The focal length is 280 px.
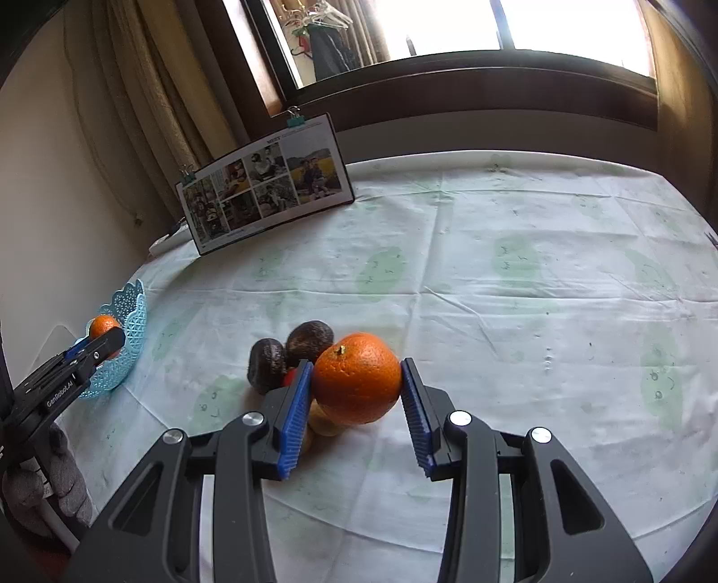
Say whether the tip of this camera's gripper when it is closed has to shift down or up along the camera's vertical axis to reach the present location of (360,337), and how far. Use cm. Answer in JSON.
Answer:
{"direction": "up", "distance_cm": 1.9}

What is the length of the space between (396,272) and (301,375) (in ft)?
0.526

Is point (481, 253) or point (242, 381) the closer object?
point (242, 381)

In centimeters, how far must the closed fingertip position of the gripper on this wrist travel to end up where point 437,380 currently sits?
5.9

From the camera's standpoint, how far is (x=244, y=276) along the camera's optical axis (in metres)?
0.325

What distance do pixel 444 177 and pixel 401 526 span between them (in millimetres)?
401

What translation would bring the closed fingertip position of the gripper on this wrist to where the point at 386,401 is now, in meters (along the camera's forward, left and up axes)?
(-0.027, -0.010, -0.005)

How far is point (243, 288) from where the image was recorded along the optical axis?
30.5 cm

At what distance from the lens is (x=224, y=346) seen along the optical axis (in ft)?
0.785

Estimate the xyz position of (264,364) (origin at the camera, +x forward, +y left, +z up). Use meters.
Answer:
(0.173, 0.062, -0.046)

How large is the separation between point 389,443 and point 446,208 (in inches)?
10.16

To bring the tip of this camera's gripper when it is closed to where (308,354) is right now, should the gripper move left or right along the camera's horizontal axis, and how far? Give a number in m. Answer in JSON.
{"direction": "left", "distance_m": 0.033}

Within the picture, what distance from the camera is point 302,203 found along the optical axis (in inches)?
15.52

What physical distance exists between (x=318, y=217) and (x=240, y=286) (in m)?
0.151

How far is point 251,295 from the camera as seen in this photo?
0.288 metres

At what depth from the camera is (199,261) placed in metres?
0.424

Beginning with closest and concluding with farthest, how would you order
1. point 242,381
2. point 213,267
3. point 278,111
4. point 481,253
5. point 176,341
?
point 242,381 < point 481,253 < point 176,341 < point 213,267 < point 278,111

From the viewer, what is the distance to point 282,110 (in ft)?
2.405

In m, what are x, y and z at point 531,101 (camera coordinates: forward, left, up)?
(0.439, -0.425, 0.472)

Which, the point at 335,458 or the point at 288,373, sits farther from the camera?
the point at 288,373

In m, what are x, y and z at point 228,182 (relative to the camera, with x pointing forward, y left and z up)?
(0.383, 0.207, 0.182)

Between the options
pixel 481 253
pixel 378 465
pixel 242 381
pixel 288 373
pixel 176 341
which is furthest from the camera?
pixel 176 341

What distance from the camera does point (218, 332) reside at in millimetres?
260

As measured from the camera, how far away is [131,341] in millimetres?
241

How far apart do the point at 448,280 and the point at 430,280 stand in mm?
15

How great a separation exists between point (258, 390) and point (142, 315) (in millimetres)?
225

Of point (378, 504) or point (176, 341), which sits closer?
point (378, 504)
